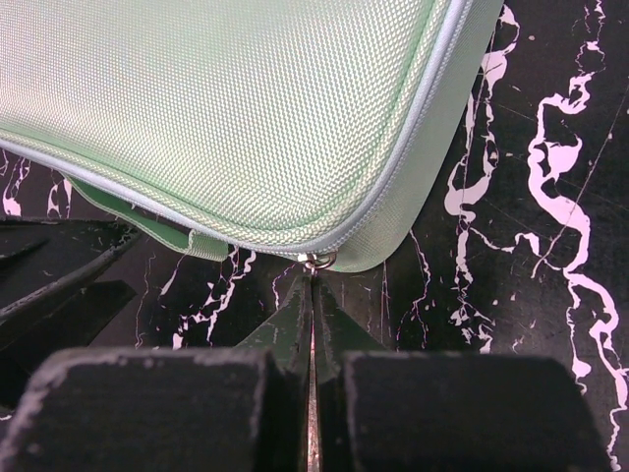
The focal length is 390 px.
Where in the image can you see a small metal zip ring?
(319, 265)

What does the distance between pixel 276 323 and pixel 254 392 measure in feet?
0.219

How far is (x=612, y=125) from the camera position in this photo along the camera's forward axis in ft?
0.592

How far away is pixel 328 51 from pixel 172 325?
189 millimetres

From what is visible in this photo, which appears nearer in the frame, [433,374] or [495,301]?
[433,374]

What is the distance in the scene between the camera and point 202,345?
0.752 ft

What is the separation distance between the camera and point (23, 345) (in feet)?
0.615

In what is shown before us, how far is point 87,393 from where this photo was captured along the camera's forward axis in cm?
3.2

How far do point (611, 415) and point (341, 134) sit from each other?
6.40 inches

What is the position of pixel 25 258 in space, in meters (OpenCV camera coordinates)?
(-0.113, 0.007, 0.146)

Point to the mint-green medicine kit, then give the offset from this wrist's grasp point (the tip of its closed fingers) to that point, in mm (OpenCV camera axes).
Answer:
[217, 108], offset (-32, -64, -19)

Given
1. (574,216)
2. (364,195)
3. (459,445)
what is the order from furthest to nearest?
(574,216)
(364,195)
(459,445)

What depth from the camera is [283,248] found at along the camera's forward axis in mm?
122

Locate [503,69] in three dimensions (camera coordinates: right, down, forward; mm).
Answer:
(99, -91, 203)

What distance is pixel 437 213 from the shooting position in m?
0.199

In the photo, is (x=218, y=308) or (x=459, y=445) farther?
(x=218, y=308)

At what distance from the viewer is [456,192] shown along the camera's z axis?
0.651ft

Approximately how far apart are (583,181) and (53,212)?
349 millimetres

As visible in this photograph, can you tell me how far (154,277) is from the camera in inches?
9.87
